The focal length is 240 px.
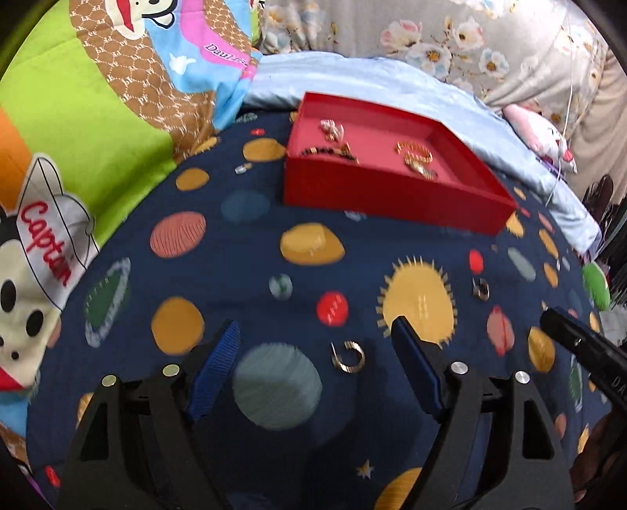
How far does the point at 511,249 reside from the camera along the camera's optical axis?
211mm

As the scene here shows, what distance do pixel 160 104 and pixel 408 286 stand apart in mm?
356

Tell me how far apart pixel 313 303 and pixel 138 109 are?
0.957 feet

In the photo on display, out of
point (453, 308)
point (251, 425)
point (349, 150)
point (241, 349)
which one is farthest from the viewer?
point (349, 150)

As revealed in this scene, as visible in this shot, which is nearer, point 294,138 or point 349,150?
point 294,138

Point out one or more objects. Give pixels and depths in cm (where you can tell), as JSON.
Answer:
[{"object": "gold hoop earring", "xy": [349, 356]}, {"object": "planet-print sheet", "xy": [251, 251], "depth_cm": 16.8}, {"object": "red tray", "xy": [392, 192], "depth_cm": 18.7}]

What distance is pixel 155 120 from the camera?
211 millimetres

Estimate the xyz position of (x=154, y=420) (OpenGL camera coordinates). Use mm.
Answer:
(-44, -45, -44)

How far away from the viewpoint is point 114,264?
14.3 centimetres

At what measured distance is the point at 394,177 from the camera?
0.174 metres

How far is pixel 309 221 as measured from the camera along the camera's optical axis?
194 mm

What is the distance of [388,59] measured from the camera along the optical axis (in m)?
0.805

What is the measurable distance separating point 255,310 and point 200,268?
2.01 inches

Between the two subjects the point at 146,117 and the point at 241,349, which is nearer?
the point at 241,349

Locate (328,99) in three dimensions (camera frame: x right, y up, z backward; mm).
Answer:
(24, 244, -322)

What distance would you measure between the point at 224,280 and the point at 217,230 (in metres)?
0.048

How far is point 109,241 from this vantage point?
157 millimetres

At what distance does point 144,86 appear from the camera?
0.193 meters
